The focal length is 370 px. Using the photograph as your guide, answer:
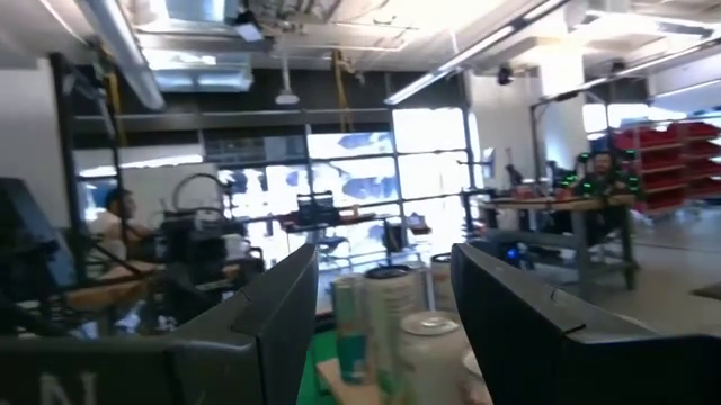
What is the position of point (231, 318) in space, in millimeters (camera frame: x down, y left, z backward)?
(20, 22, -64)

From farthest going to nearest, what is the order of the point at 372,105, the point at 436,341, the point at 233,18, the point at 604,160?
the point at 372,105
the point at 233,18
the point at 604,160
the point at 436,341

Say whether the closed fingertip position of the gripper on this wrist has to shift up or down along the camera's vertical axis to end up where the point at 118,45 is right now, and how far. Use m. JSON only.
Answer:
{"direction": "up", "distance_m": 1.213}

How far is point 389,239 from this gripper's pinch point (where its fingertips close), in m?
3.693

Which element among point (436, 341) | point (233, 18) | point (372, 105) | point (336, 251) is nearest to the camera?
point (436, 341)

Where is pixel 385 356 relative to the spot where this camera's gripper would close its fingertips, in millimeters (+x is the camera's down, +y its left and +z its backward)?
(135, -14, -261)

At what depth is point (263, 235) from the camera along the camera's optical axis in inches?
144.36

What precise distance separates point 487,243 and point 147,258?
2.345 metres

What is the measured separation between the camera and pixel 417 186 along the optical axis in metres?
3.999

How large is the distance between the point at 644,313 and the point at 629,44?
9.958 ft

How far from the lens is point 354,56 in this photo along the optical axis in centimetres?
400.3

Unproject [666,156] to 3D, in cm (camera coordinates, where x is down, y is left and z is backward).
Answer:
(-36.3, -239.3, -285.9)

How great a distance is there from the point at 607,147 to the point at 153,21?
3.672 metres

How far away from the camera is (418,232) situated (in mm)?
3853

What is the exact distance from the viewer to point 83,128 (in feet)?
9.907

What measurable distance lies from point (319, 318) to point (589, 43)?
4303mm

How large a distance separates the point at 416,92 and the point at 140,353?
439.8 centimetres

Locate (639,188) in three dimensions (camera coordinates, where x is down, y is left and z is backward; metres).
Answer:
(-0.103, -1.942, -2.548)

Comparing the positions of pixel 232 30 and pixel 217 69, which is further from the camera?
pixel 217 69

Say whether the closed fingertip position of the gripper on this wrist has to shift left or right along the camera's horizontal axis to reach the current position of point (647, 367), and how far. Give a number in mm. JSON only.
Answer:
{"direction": "right", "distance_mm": 24}

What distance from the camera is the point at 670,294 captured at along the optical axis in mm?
2340

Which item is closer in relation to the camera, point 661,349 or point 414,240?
point 661,349

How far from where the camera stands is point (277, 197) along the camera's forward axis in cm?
376.5

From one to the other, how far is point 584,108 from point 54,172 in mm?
4391

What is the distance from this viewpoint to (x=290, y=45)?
3.679m

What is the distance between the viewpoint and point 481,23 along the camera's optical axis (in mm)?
3534

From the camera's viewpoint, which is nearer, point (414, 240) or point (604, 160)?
point (604, 160)
